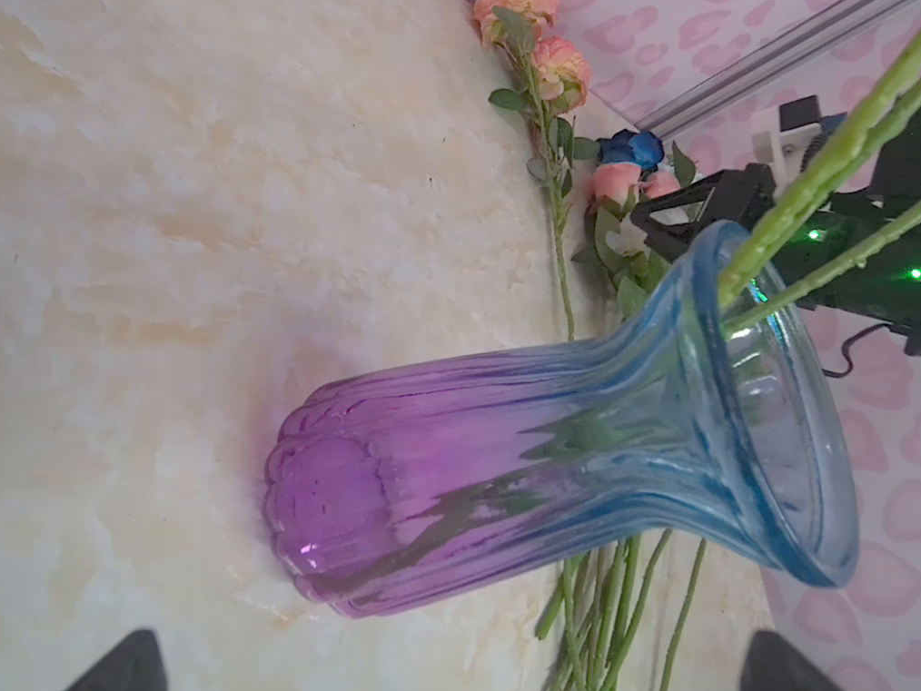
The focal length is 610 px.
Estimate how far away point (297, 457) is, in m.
0.27
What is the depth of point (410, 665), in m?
0.32
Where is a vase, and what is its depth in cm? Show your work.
Location: (448, 474)
Edges: (278, 436), (831, 401)
Span in the image = √((831 - 278)² + (436 - 401)²) = 554 px
Actual span ≈ 22.2 cm
Depth = focal length × actual span / span in the image = 610 × 22.2 / 554 = 24.4 cm
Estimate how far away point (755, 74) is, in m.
0.79
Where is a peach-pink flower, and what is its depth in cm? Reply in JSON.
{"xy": [563, 70], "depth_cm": 57.6}
